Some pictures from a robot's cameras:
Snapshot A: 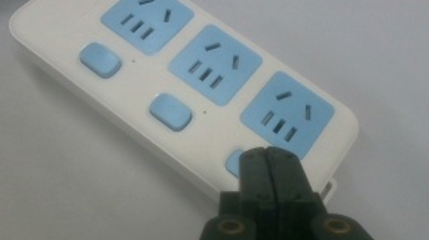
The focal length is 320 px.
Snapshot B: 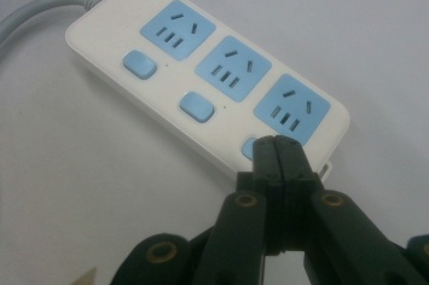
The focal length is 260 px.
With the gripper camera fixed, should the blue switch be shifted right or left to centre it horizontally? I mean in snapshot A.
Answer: right
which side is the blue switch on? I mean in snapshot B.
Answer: left
